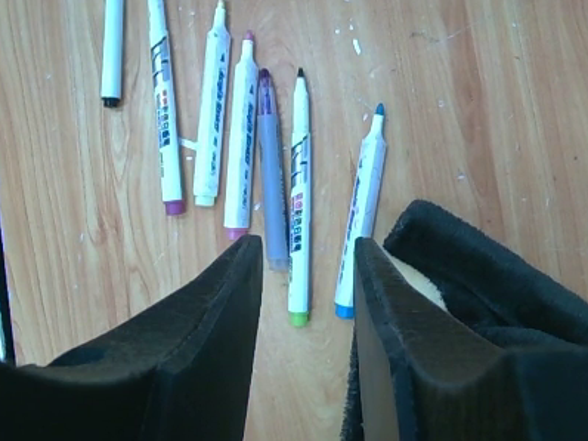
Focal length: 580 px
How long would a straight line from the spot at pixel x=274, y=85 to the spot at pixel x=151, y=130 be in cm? 7.2
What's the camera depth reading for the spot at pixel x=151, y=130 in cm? 31.8
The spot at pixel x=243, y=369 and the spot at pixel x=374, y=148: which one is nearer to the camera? spot at pixel x=243, y=369
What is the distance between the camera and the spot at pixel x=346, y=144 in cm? 30.3
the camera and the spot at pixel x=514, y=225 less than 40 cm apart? Yes
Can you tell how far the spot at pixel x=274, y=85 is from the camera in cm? 30.7
